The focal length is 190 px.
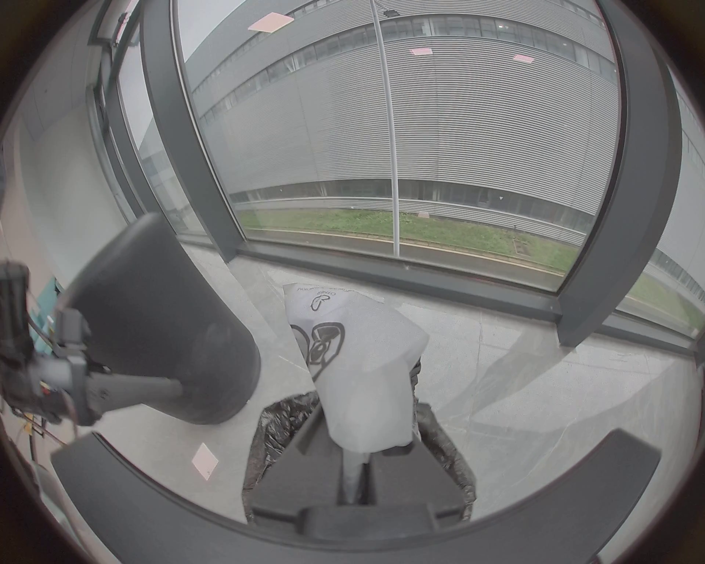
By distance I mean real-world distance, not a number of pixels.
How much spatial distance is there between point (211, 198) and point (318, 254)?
0.614 metres

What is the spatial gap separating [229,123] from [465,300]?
1.020 m

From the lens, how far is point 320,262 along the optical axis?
2.308 feet

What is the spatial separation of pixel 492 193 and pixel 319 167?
1.612 feet

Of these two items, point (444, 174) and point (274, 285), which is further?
point (274, 285)

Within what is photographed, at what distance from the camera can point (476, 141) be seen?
0.313 meters

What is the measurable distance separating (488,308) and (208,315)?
69.7 cm

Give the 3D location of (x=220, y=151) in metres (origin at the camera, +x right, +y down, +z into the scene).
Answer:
(-0.564, -0.565, 0.610)

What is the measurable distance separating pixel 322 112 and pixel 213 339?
603 mm

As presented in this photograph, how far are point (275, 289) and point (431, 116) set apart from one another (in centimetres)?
71.9

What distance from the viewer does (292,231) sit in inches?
30.40

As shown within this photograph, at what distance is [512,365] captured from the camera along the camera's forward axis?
0.363m

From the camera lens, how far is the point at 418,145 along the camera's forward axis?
0.380 metres

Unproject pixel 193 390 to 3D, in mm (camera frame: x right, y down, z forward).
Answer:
(-293, 199, 259)

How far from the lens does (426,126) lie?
34.1 cm

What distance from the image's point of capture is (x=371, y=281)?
2.081 ft

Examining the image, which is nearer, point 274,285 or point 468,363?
point 468,363

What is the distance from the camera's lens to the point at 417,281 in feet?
1.823

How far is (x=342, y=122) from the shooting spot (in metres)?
0.405

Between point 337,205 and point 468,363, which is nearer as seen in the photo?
point 468,363

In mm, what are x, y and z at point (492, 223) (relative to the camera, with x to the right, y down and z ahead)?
(371, -157, 416)

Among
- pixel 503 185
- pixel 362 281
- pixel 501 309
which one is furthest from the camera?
pixel 362 281

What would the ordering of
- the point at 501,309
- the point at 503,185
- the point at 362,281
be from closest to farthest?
the point at 503,185 < the point at 501,309 < the point at 362,281
